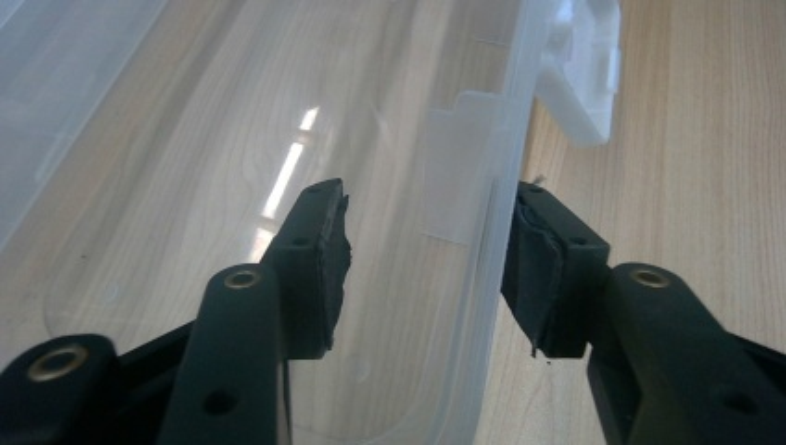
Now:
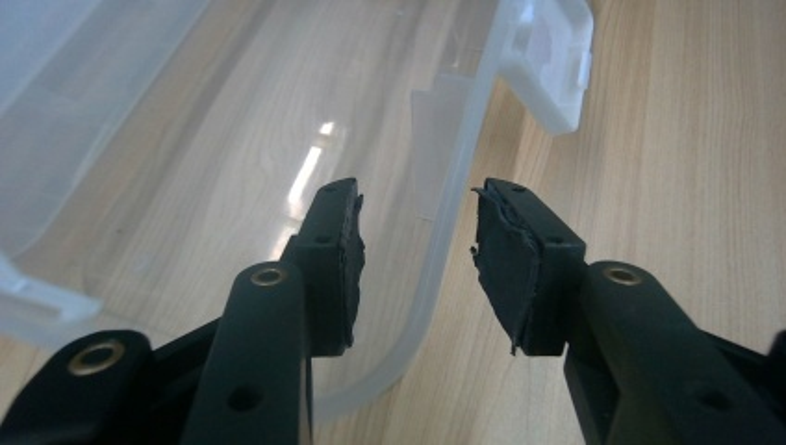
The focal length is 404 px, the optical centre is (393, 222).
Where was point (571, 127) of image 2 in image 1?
[602, 136]
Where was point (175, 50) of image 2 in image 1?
[140, 43]
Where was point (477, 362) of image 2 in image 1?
[494, 398]
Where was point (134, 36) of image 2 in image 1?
[92, 25]
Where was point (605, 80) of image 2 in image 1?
[621, 74]
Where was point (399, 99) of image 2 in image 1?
[397, 97]
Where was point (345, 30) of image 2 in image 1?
[333, 19]
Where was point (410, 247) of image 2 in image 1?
[416, 268]
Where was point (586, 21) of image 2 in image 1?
[612, 11]
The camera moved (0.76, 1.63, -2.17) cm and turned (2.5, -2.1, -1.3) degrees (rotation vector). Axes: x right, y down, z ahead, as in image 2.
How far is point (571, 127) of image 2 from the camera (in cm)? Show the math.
In image 1: (602, 136)
Lens distortion: small
Without the rotation = (602, 136) rotated by (-2.5, 2.1, 1.3) degrees = (621, 158)
Parallax in x = 621 − 571 = 50 px
Pixels from centre = 621 − 393 = 228 px
Depth = (focal length × move right − pixels from centre × move ahead) / parallax = (404 × 0.76 − 228 × (-2.17)) / 50 = (307.04 − (-494.76)) / 50 = 801.8 / 50 = 16.0 cm
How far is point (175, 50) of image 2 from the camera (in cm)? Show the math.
In image 1: (140, 43)
Lens distortion: small
Without the rotation = (140, 43) rotated by (-2.5, 2.1, 1.3) degrees = (168, 62)
Parallax in y = 62 − 50 = 12 px
Pixels from centre = 62 − 222 = -160 px
Depth = (focal length × move down − pixels from centre × move ahead) / parallax = (404 × 1.63 − (-160) × (-2.17)) / 12 = (658.52 − 347.2) / 12 = 311.32 / 12 = 25.9 cm
